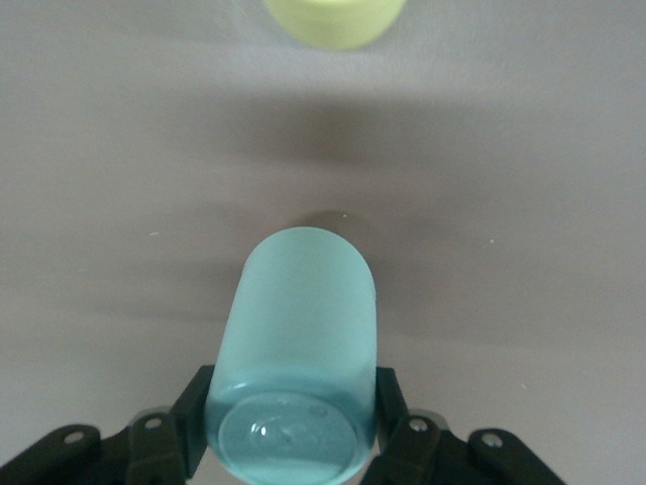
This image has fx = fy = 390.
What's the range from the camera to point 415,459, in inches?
3.8

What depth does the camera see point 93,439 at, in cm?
10.6

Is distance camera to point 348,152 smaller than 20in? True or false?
True

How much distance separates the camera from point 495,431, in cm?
10.6

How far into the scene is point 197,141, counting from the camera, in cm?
21.5

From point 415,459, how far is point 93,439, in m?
0.087

